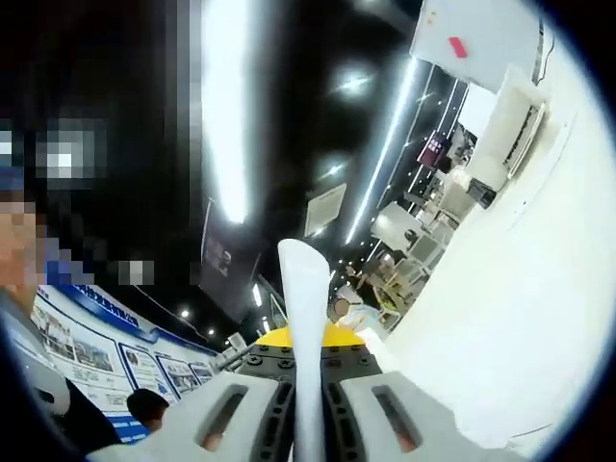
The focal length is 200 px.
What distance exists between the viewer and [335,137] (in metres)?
2.72

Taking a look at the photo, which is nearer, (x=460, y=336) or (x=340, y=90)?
(x=460, y=336)

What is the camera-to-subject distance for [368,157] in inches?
135.93

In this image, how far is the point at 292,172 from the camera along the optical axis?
2.69 m

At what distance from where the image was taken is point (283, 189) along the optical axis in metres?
2.79

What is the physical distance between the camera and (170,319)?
9.315 feet

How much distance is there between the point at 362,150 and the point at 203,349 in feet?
17.40

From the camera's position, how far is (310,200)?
3.19 m

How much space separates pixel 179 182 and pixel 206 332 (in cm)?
349.3

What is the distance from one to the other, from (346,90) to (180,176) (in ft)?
7.81

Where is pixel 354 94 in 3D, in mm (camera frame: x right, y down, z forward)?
(659, -2002, 2370)

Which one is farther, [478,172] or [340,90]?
[340,90]

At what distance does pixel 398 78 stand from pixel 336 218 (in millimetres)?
3083

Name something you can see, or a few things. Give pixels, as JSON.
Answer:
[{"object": "papers", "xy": [307, 289]}, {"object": "poster board", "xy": [86, 352]}, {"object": "white wall", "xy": [500, 289]}]

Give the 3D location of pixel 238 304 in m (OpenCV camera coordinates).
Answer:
(-0.334, 0.335, 0.879)

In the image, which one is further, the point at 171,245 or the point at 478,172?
the point at 171,245

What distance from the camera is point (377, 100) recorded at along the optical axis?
265.6cm

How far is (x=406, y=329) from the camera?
45.1 centimetres
